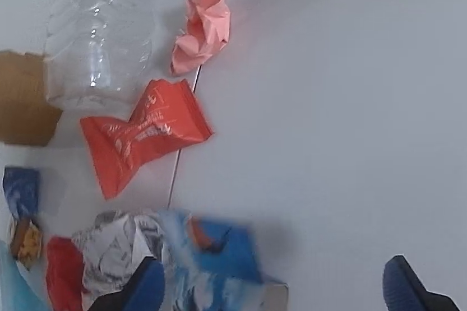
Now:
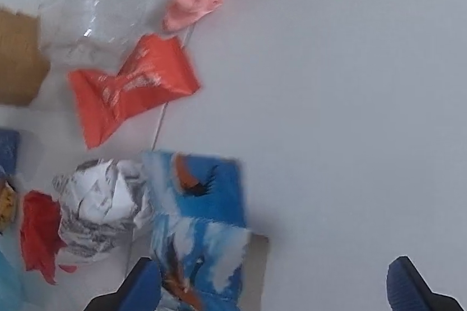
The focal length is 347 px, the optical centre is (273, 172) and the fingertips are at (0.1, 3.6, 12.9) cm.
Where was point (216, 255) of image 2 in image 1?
[235, 310]
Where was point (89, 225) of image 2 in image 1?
[112, 276]
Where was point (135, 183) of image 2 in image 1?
[153, 236]
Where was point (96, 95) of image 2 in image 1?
[109, 145]
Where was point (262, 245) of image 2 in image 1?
[281, 293]
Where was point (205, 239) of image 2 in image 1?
[223, 294]
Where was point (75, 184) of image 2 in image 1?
[94, 242]
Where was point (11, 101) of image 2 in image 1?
[28, 142]
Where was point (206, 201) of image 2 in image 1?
[222, 259]
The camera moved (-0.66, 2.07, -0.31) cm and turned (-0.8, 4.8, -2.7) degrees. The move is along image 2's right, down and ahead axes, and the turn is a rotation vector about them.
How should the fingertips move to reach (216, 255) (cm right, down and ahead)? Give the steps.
In image 1: (235, 310)
Lens distortion: too large to triangulate
Depth ≈ 13.6 cm
Right of the camera ≈ -2.3 cm
Down from the camera ≈ 3.4 cm
Offset = (right, down, depth) - fingertips = (-2.3, 3.4, 13.6) - (0.1, 3.6, 12.9) = (-2.4, -0.2, 0.7) cm
Would the fingertips close on that exact spot? maybe
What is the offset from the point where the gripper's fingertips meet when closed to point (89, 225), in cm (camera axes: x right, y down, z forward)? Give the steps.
In image 1: (112, 276)
Lens distortion: too large to triangulate
Depth ≈ 15.5 cm
Right of the camera ≈ -9.2 cm
Down from the camera ≈ 2.7 cm
Offset = (right, down, depth) - fingertips = (-9.2, 2.7, 15.5) - (0.1, 3.6, 12.9) = (-9.3, -0.9, 2.6) cm
Would the fingertips close on that exact spot? no
